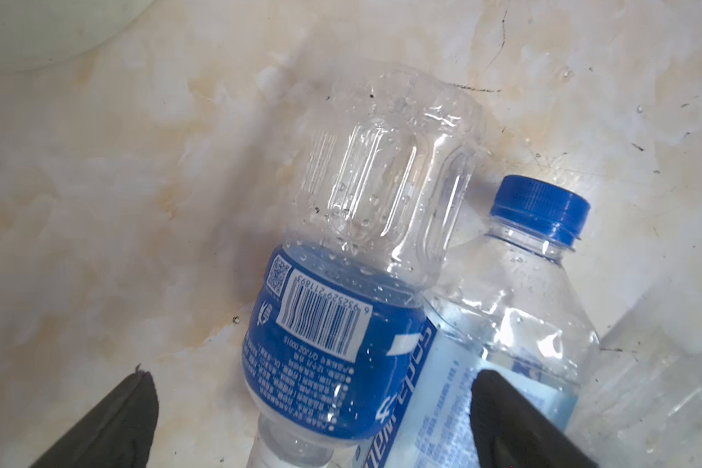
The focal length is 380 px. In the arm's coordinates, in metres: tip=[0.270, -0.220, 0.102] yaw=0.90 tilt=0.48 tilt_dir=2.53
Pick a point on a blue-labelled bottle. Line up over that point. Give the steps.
Blue-labelled bottle: at (394, 130)
Where the gripper would land: (308, 348)
Gap right in the picture ≈ 0.029 m
Gap up in the picture ≈ 0.068 m
Picture right, in the arm's axes = (cos(yaw), sin(yaw)) = (cos(0.90), sin(0.90)) = (0.622, 0.783)
Picture up, in the arm's axes = (-sin(yaw), cos(yaw)) = (-0.783, 0.622)
Move = gap right × picture right + gap up × picture up = 0.029 × (0.622, 0.783) + 0.068 × (-0.783, 0.622) = (-0.035, 0.065) m
Target = tip + move = (0.270, -0.220) + (-0.035, 0.065) = (0.235, -0.155) m
Distance to move = √((-0.035)² + 0.065²) = 0.074 m
Lined up to begin with (within 0.02 m)? 0.074 ≥ 0.02, so no
